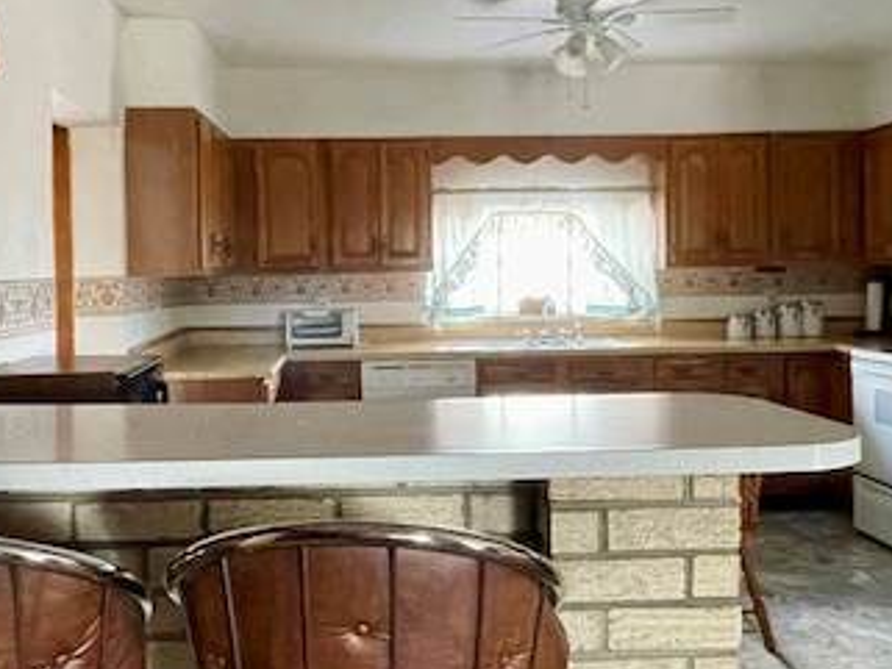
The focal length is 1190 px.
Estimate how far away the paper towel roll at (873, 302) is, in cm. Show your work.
Endpoints: (876, 278), (874, 333)
Real size ≈ 29.8 cm
Size in the image = √((876 - 874)² + (333 - 278)²) = 55 px
Distance = focal length × real size / size in the image = 1190 × 29.8 / 55 = 644.8 cm
